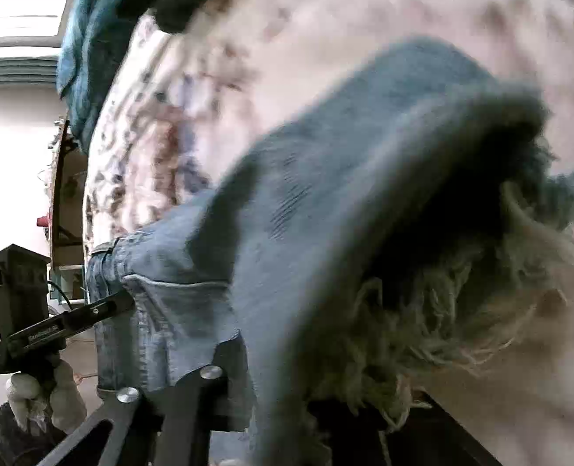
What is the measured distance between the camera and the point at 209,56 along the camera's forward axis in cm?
15.3

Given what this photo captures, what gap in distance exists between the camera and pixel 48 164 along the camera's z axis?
140.6 cm

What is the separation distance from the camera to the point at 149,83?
0.829ft

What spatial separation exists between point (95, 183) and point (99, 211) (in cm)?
12.2

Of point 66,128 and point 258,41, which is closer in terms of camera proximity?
point 258,41

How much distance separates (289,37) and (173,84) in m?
0.143

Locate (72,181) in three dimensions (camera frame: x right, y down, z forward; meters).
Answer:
(-1.606, -0.424, 1.545)

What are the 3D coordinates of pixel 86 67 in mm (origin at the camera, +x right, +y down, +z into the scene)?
(-646, -572, 586)

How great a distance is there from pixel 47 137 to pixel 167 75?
2359 mm

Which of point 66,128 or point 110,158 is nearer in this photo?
point 110,158

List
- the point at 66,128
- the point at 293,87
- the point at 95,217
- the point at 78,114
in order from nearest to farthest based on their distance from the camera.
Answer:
1. the point at 293,87
2. the point at 95,217
3. the point at 78,114
4. the point at 66,128

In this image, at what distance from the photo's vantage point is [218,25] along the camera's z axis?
14.4 centimetres

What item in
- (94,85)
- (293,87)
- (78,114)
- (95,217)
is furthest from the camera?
(78,114)

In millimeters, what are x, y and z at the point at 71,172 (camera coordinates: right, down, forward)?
(-1623, -499, 1541)

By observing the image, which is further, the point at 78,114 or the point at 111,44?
the point at 78,114

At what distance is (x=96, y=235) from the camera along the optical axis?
0.485 m

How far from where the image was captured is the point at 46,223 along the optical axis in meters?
1.395

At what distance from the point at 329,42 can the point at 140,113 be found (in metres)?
0.274

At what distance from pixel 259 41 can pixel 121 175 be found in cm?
29.1

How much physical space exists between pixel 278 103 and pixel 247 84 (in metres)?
0.029

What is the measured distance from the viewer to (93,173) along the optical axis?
0.576 metres

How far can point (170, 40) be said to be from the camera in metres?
0.221

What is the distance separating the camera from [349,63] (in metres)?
0.085
